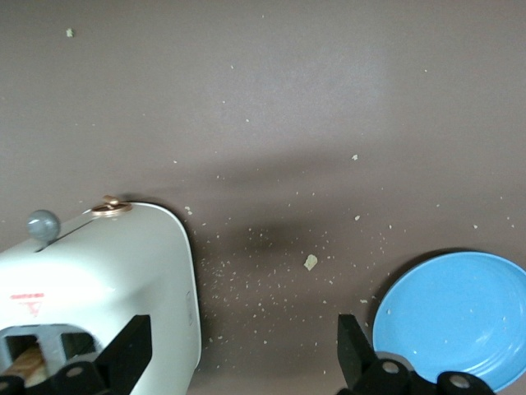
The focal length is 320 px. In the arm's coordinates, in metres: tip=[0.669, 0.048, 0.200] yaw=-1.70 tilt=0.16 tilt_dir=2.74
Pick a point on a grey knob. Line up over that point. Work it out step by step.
Grey knob: at (41, 223)
Where the gripper would land: (264, 210)
Offset right in the picture ≈ -0.153 m
Offset up in the picture ≈ 0.032 m, ignoring height (the point only appears below the landing spot because of the viewpoint)
Picture right, in the arm's axes = (cos(yaw), sin(yaw)) = (cos(-1.70), sin(-1.70)) = (-0.129, -0.992)
Picture up, in the arm's axes = (-sin(yaw), cos(yaw)) = (0.992, -0.129)
Move = offset right × picture right + offset up × picture up = -0.153 × (-0.129, -0.992) + 0.032 × (0.992, -0.129) = (0.051, 0.148) m
New position = tip + move = (0.669, 0.048) + (0.051, 0.148) = (0.720, 0.196) m
Distance to move = √(0.051² + 0.148²) = 0.157 m
Lined up before the move (within 0.02 m)? 0.157 ≥ 0.02, so no
